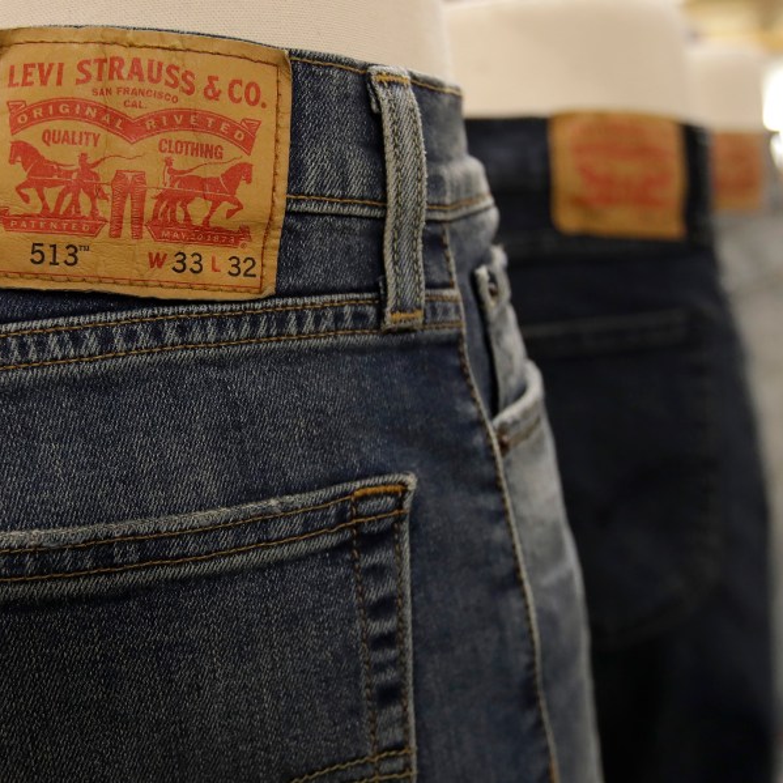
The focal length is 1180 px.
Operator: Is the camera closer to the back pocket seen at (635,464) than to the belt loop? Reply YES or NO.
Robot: NO
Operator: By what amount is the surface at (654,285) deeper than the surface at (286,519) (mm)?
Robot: 239 millimetres
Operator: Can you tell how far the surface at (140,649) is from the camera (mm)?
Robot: 291 millimetres
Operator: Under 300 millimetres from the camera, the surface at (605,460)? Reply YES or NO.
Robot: NO
